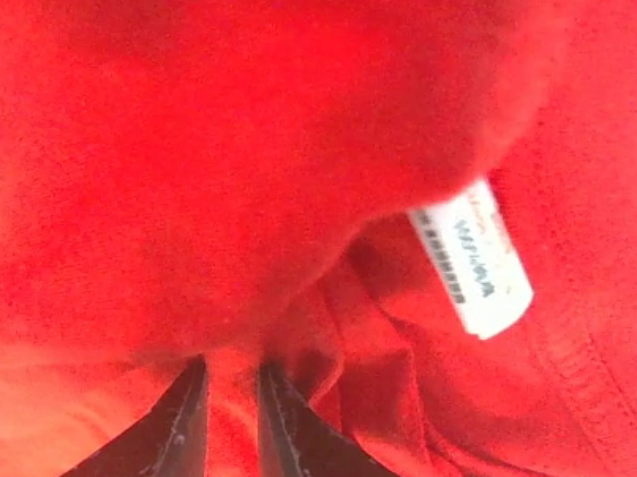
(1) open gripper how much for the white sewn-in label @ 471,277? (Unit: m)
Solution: 0.015m
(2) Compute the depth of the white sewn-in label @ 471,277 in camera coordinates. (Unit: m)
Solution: 0.123m
